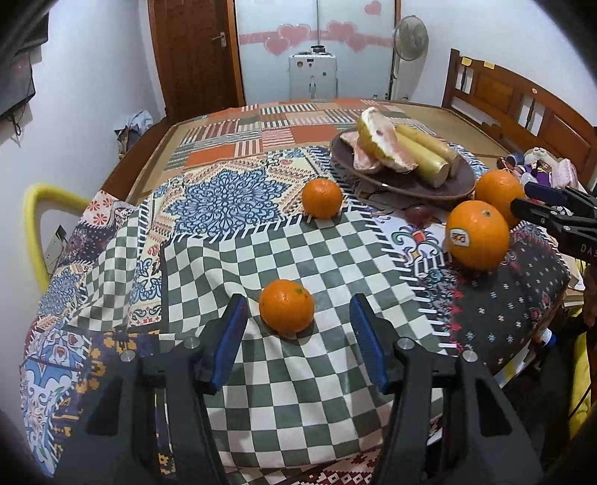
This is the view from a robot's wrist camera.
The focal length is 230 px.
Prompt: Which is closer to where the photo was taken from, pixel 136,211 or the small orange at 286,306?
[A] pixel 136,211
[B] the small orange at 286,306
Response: B

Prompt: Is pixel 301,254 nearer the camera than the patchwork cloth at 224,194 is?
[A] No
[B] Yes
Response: B

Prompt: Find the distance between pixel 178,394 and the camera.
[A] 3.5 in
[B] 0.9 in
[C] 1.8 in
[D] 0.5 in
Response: C

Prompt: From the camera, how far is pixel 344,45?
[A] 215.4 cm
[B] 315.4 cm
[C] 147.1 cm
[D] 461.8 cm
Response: C

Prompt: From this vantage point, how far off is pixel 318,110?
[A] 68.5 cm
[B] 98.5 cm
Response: B

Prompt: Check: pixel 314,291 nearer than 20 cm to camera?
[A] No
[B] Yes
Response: B

